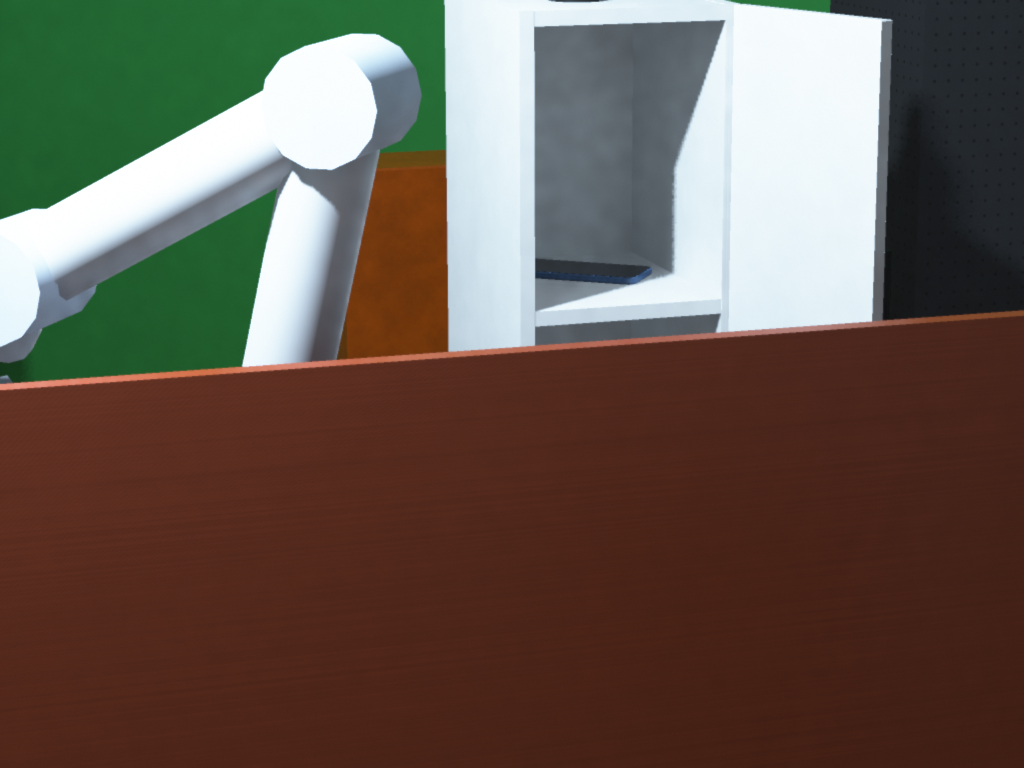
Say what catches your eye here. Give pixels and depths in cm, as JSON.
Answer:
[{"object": "phone", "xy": [590, 271], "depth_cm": 265.6}]

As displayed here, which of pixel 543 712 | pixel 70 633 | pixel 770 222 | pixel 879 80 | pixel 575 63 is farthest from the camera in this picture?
pixel 575 63

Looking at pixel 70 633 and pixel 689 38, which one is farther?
pixel 689 38

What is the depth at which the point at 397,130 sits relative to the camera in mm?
2099

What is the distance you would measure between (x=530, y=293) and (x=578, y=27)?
0.400 m

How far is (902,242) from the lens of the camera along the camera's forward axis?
3.264 metres

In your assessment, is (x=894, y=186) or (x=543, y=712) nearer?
(x=543, y=712)

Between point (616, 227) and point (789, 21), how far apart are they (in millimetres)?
458

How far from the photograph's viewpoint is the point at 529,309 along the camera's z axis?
2488 millimetres

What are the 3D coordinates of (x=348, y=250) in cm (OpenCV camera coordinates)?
(-14.3, -11.7, 210.8)

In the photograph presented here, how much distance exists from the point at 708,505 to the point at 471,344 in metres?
0.646

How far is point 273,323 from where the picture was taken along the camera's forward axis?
2.117 metres

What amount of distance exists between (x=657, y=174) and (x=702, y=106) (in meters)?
0.165

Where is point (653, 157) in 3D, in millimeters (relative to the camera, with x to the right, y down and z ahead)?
(160, -256, 2716)

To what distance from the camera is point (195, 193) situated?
2089 mm

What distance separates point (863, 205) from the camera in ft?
7.728

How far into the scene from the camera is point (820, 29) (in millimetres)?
2371

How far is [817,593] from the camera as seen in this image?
7.016 ft
